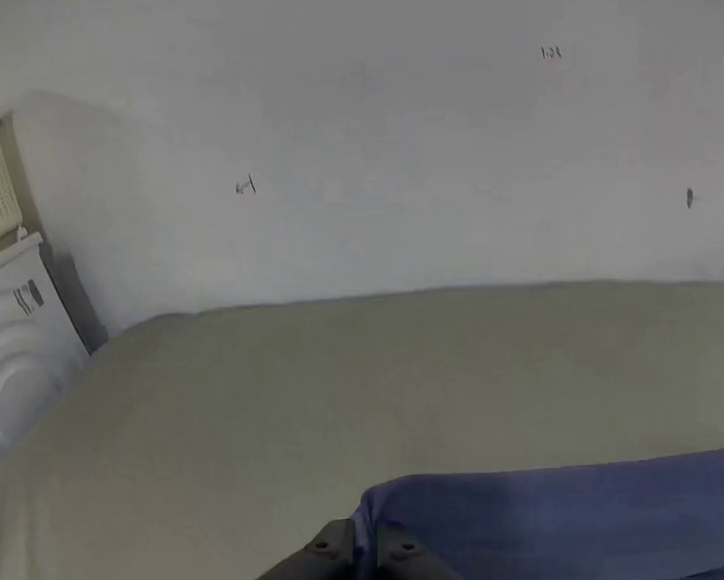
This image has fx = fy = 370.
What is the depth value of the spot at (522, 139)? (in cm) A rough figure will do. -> Estimated at 65 cm.
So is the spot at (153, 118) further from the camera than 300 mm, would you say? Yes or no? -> Yes
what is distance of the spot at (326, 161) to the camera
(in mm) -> About 719 mm from the camera.
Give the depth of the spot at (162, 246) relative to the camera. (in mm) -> Depth: 838 mm.
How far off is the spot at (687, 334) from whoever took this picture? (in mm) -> The depth is 448 mm.
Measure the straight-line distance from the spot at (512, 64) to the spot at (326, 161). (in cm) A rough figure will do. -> My estimate is 40 cm.
